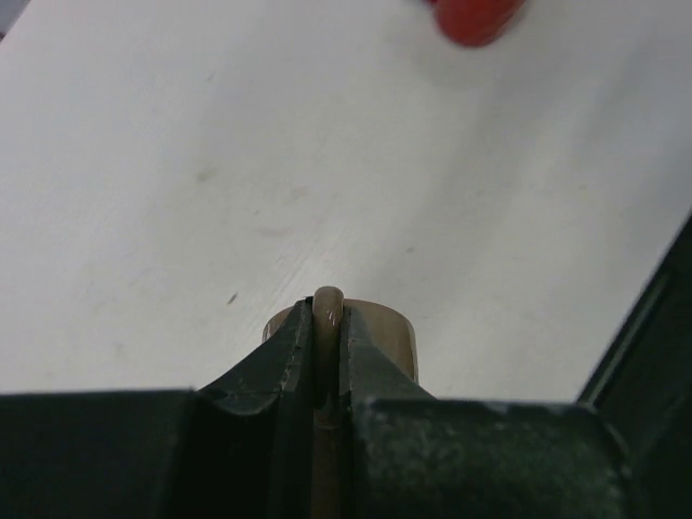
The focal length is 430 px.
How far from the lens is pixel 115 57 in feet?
1.425

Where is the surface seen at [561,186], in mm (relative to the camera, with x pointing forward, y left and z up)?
(431, -223, 80)

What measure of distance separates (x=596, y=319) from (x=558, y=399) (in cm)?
8.9

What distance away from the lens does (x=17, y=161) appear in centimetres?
42.9

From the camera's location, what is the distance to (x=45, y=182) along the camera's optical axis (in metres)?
0.428

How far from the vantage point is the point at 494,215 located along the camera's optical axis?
0.429 m

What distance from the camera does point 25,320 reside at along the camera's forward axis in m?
0.421

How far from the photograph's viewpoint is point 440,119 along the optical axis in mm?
434

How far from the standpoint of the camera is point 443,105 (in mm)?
435

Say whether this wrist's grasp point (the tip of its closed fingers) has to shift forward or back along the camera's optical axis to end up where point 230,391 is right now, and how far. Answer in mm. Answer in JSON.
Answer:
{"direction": "back", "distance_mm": 75}

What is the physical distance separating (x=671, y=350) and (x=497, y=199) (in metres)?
0.232

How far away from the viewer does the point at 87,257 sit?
0.425 m

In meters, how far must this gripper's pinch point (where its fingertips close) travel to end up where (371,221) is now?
0.288

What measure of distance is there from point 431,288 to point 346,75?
235 mm

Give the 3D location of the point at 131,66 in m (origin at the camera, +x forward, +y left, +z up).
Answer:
(0.434, 0.219, 0.204)

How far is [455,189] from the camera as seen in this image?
43.1 cm

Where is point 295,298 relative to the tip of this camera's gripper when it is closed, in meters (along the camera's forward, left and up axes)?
(0.275, 0.043, -0.017)

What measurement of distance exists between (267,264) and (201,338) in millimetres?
99

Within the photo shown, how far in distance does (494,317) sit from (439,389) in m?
0.091

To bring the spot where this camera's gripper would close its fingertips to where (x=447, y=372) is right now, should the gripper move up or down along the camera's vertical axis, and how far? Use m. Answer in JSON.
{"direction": "down", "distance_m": 0.090}

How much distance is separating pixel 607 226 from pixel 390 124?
0.244 metres

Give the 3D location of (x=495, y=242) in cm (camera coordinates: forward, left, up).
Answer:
(42.8, -15.3, 2.2)
